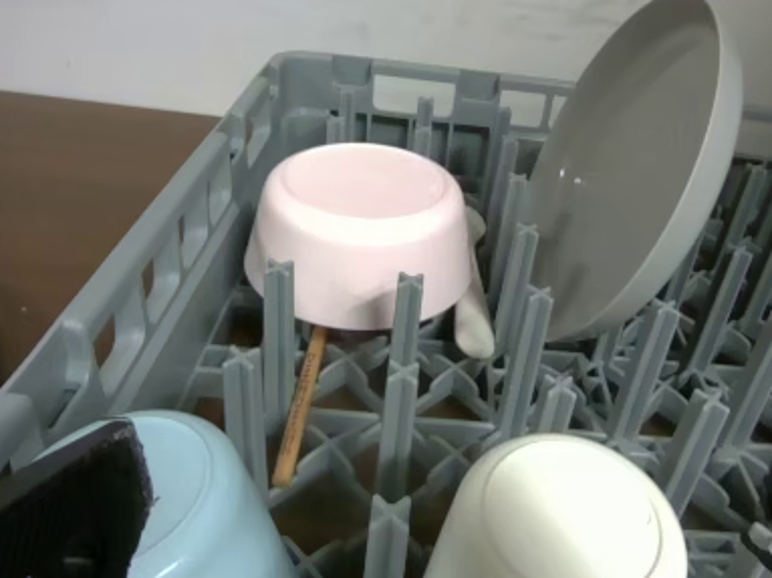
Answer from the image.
From fingertips to the wooden stick, what's the distance?
A: 11.7 cm
B: 38.3 cm
C: 69.2 cm
D: 21.2 cm
=> D
Would you need to slide right to line up with the bowl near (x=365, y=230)?
A: No
B: Yes
=> A
remaining fingertip advance to the bowl?
A: 20.0 cm
B: 10.7 cm
=> A
